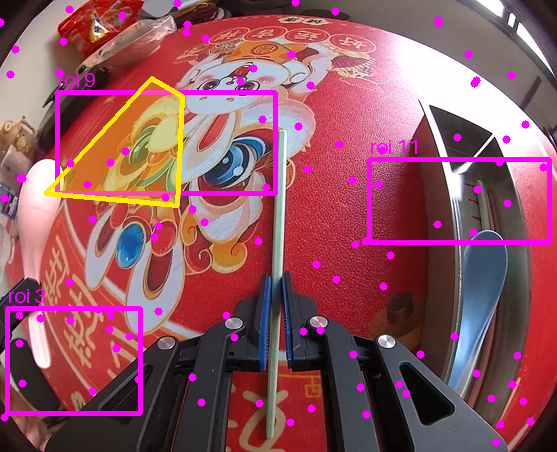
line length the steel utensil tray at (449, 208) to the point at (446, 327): 6.6 cm
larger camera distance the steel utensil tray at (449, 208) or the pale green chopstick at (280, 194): the pale green chopstick
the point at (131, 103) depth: 22.3 cm
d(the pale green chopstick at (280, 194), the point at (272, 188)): 1.0 cm
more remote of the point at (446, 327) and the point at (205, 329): the point at (205, 329)
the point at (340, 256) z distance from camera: 12.8 cm
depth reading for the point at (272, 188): 14.7 cm
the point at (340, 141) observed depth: 15.4 cm
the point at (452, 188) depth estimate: 9.0 cm
